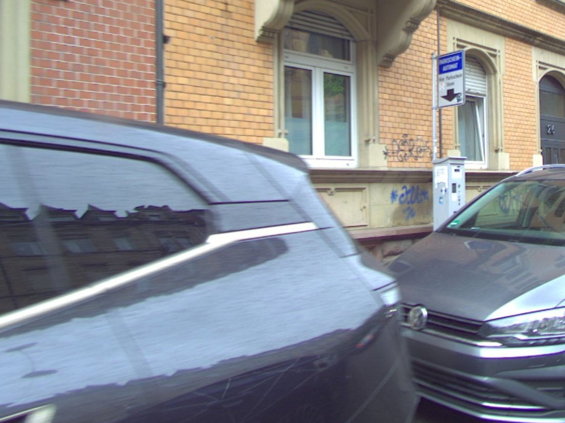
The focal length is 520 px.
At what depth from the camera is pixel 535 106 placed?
30.9 feet

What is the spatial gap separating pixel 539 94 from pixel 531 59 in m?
2.10

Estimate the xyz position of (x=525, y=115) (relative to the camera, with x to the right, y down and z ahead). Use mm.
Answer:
(4600, -1726, 9203)

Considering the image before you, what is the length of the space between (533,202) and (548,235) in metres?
0.34

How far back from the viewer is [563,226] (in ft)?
15.3

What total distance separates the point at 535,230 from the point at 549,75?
22.1 ft

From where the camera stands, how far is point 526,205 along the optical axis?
4892 mm

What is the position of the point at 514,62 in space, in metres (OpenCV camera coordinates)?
(4.30, -2.65, 9.00)

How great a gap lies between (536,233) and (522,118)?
512cm

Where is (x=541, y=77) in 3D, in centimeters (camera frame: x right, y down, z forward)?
(511, -254, 953)

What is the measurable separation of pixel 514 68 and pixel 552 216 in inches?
206

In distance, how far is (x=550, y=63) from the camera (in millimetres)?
9771

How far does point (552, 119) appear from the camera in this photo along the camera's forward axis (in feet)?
33.2

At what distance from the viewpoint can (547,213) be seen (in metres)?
4.94

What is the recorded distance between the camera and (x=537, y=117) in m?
9.47

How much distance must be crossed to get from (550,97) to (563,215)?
24.4 ft

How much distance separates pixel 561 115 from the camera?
34.3 ft

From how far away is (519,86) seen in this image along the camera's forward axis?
9107 mm
